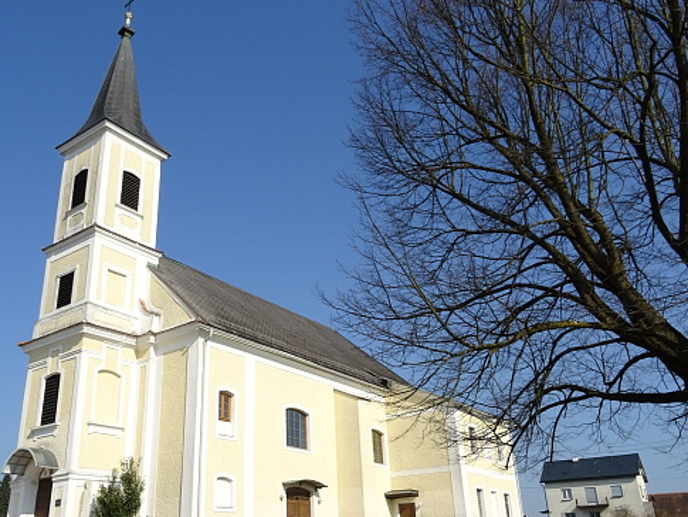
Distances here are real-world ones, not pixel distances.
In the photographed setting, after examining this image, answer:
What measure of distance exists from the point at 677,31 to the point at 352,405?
2377 cm

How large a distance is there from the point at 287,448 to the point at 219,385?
4248mm

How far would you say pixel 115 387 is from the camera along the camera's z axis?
2322 centimetres

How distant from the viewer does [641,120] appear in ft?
26.2

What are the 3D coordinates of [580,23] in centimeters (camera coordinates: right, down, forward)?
(310, -308, 895)

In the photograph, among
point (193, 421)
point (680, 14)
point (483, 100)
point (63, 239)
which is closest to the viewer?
point (680, 14)

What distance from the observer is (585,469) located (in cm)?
6699

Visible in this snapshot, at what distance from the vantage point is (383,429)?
31.5 meters

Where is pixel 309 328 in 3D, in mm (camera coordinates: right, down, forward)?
(-1910, 3900, 36208)

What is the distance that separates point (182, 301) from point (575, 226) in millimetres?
18601

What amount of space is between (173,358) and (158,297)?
2969mm

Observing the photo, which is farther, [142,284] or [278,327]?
[278,327]

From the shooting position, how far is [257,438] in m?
24.0

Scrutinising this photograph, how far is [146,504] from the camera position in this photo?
840 inches

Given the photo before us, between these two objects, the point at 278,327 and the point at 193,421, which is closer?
the point at 193,421

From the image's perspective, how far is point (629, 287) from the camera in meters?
7.95

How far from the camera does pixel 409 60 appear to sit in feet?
30.7

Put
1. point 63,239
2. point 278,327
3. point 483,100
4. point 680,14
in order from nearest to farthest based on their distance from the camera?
1. point 680,14
2. point 483,100
3. point 63,239
4. point 278,327

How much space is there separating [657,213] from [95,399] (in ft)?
64.2

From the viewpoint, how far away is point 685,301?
676cm

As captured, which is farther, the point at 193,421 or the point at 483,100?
the point at 193,421

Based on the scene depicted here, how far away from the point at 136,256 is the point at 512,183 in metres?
20.2

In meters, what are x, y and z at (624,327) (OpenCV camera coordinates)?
(3.28, 0.81, 7.88)
